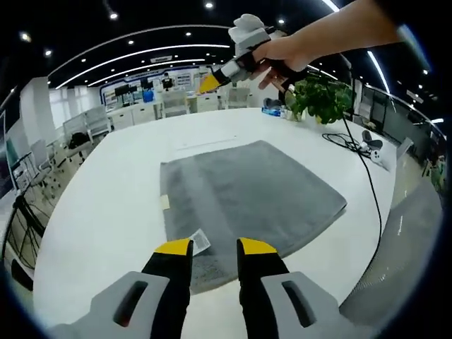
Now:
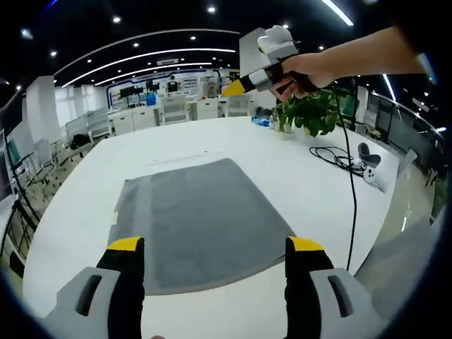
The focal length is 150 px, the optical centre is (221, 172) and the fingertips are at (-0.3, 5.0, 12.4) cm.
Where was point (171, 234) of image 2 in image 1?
[243, 207]
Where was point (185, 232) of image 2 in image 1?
[256, 202]
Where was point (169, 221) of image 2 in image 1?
[234, 196]
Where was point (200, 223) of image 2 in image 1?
[266, 194]
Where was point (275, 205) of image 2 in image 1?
[320, 177]
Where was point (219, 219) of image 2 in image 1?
[282, 189]
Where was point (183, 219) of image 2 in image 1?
[249, 192]
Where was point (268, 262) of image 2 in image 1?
[331, 218]
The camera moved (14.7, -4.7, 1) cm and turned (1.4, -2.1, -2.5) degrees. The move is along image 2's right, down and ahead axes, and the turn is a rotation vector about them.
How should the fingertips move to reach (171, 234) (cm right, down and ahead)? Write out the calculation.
In image 1: (243, 207)
Lens distortion: too large to triangulate
Depth by eye ≈ 26.3 cm
Right of the camera ≈ -9.8 cm
Down from the camera ≈ 12.2 cm
Offset = (right, down, depth) - fingertips = (-9.8, 12.2, 26.3) - (-0.3, 5.0, 12.4) = (-9.5, 7.2, 13.9) cm
Between the fingers? no
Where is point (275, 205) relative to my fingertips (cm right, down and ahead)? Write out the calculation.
In image 1: (320, 177)
Lens distortion: too large to triangulate
Depth by eye ≈ 33.1 cm
Right of the camera ≈ 12.6 cm
Down from the camera ≈ 7.7 cm
Offset = (right, down, depth) - fingertips = (12.6, 7.7, 33.1) - (-0.3, 5.0, 12.4) = (12.9, 2.7, 20.7) cm
Between the fingers? no
